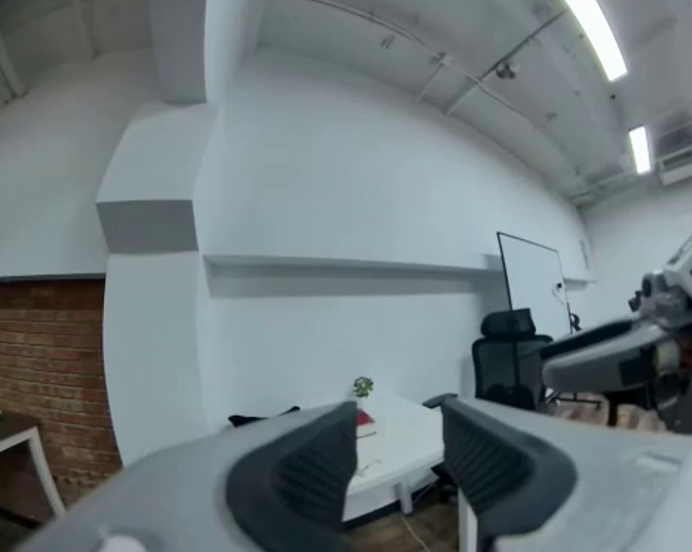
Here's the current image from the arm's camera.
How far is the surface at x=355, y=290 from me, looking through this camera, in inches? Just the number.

46

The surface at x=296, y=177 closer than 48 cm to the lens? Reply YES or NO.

NO

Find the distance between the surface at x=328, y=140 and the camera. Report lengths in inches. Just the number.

45

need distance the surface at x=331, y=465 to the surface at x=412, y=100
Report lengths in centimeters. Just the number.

217

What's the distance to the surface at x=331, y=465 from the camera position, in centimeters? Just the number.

7

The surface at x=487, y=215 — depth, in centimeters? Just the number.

148

